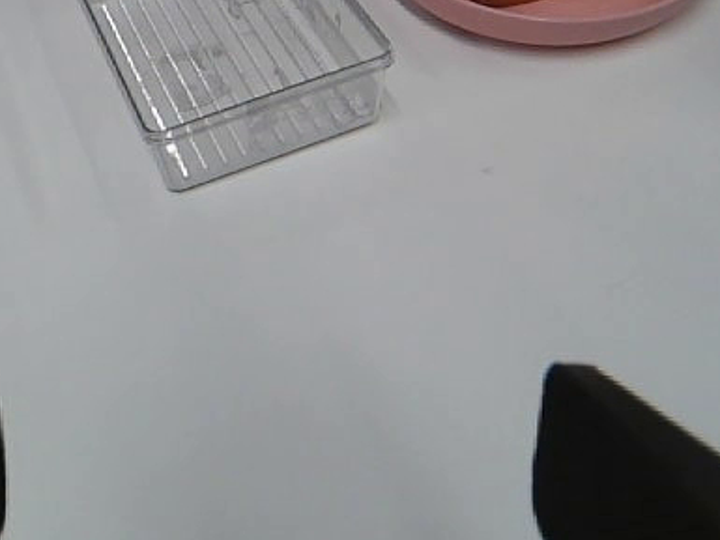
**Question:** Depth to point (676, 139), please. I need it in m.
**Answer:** Around 0.492 m

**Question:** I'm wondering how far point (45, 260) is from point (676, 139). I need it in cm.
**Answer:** Around 32.5 cm

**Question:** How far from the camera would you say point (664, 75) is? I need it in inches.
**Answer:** Around 20.4 in

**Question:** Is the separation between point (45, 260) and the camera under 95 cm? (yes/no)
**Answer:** Yes

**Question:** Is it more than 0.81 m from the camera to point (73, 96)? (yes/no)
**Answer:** No

